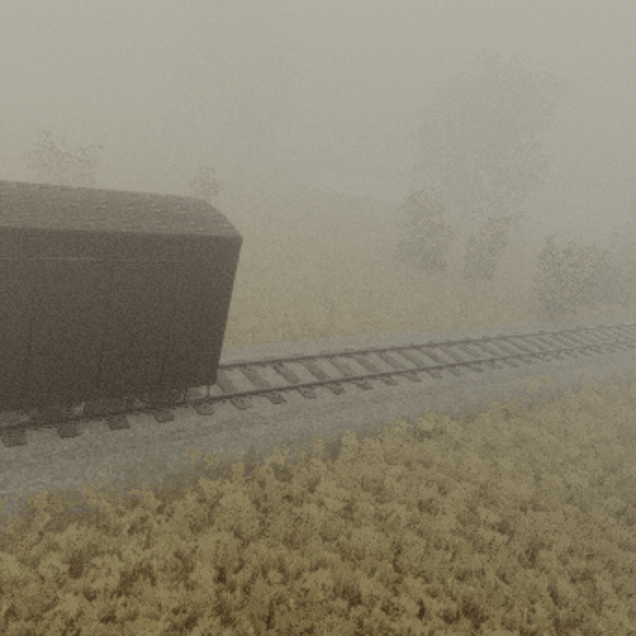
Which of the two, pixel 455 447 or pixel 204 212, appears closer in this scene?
pixel 204 212

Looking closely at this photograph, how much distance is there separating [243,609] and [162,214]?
7693 millimetres

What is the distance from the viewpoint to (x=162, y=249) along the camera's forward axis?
1231 centimetres

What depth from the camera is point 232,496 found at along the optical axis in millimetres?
12976

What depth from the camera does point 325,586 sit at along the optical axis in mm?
11525

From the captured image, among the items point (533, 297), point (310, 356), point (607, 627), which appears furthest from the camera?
point (533, 297)

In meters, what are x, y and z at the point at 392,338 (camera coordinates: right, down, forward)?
(2.96, 0.65, 23.04)

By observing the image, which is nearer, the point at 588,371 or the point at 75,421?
the point at 75,421

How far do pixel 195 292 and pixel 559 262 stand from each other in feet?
73.1

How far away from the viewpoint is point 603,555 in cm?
1418

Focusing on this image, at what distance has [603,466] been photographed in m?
17.5

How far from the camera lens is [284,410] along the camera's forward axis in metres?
16.3

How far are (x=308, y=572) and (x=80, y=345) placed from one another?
241 inches

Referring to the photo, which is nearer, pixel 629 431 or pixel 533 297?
pixel 629 431

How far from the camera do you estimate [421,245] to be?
1300 inches

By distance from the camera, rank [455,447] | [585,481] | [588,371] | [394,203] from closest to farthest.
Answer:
[585,481] → [455,447] → [588,371] → [394,203]

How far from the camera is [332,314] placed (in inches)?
957
